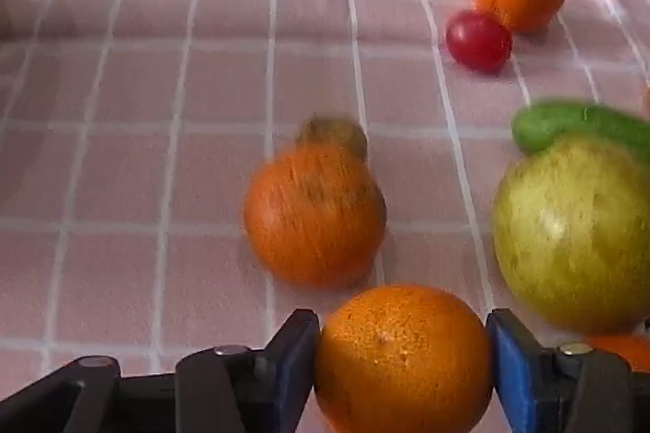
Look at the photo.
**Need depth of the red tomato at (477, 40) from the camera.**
Around 28.0 cm.

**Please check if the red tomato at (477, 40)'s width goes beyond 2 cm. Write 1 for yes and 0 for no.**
1

